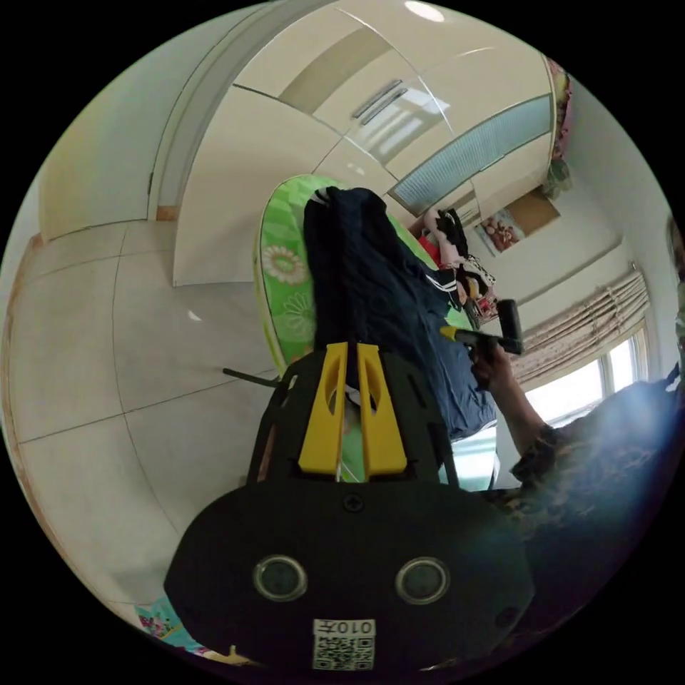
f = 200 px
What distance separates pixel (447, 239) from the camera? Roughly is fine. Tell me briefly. About 1.4 meters from the camera.
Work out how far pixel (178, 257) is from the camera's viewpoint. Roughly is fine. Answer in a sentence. The depth is 0.8 meters.
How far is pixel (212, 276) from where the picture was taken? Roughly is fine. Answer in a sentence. It's 1.1 meters away.
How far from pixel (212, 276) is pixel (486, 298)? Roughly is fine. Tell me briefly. About 3.2 meters, straight-line.
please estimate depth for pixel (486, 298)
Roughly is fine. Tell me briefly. 2.4 meters, roughly.
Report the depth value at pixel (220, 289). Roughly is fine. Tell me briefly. 1.3 meters or so.
